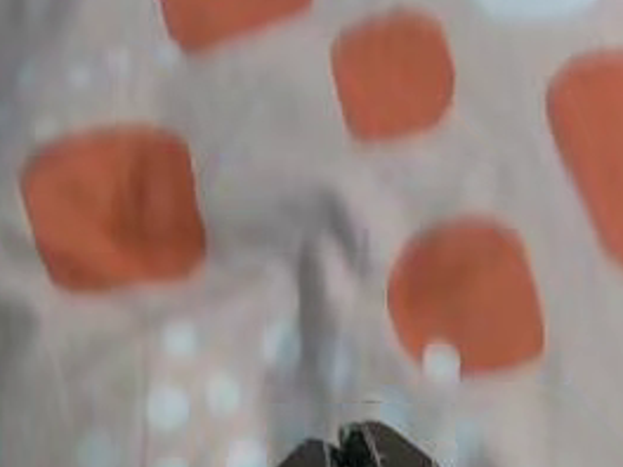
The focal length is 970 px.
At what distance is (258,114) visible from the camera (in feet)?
1.017

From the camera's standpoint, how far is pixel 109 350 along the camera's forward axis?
28.9cm

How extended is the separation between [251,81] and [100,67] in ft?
0.173

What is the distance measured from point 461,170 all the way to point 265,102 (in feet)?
0.217

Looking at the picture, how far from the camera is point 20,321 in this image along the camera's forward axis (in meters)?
0.300

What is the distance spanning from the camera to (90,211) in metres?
0.313

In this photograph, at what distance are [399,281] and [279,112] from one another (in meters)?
0.069

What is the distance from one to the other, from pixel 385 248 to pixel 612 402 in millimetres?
76

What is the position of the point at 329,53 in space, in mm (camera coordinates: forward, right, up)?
(317, 6, 56)

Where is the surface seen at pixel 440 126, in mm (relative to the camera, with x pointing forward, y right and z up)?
(299, 39, 31)

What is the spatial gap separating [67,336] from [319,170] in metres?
0.093

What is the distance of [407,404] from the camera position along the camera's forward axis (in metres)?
0.264

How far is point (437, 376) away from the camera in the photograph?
266mm

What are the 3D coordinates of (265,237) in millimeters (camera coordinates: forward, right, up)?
(298, -13, -2)

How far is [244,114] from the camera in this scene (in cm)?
31.1

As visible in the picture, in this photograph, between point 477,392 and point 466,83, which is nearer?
point 477,392

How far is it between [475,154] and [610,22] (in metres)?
0.066

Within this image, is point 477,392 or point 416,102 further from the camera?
point 416,102

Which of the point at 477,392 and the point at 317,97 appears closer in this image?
the point at 477,392

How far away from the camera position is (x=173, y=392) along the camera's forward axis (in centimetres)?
28.1

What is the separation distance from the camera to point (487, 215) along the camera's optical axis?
0.284 meters
